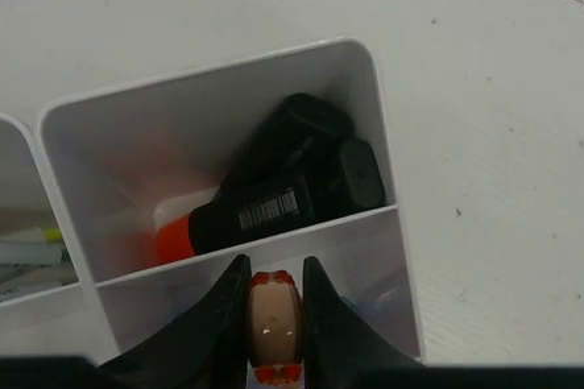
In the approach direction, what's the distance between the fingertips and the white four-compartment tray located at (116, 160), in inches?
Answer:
2.1 inches
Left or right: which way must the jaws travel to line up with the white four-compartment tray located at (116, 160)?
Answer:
left
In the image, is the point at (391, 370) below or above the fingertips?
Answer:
below
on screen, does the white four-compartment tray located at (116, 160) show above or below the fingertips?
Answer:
above
